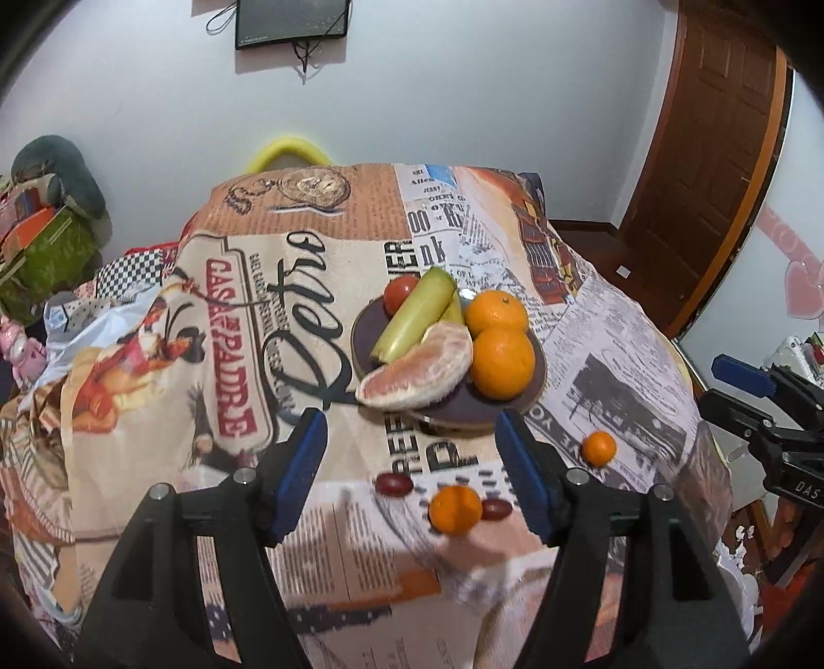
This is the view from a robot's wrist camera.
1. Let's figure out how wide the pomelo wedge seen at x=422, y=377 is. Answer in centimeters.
4.4 centimeters.
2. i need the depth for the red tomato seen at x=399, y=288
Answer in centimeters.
31.7 centimeters.
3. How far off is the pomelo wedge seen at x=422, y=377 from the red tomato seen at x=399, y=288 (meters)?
0.116 meters.
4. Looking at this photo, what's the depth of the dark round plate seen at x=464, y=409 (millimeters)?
263 millimeters.
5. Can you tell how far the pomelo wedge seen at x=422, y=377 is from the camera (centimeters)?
23.3 centimeters.
